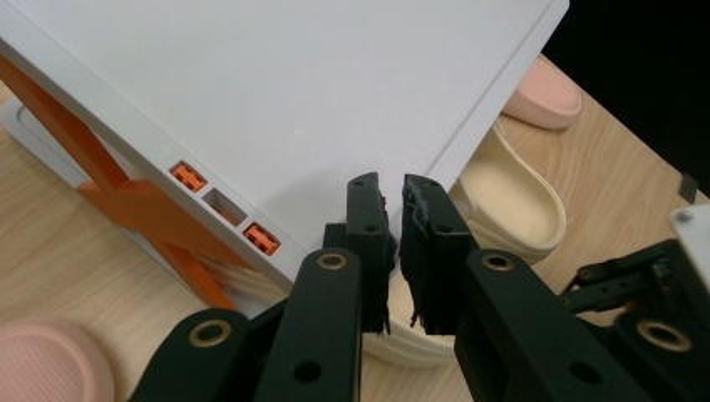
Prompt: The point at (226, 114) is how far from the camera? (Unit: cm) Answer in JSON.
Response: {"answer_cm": 11.3}

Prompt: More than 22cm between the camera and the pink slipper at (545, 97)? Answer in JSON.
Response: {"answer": true}

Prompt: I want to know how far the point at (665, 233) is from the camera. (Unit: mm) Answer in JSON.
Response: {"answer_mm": 416}

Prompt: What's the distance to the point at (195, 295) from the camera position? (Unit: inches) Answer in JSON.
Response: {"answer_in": 9.5}

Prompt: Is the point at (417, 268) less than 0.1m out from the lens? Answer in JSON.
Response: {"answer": true}

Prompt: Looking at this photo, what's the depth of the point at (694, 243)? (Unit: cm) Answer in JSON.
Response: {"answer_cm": 15.7}

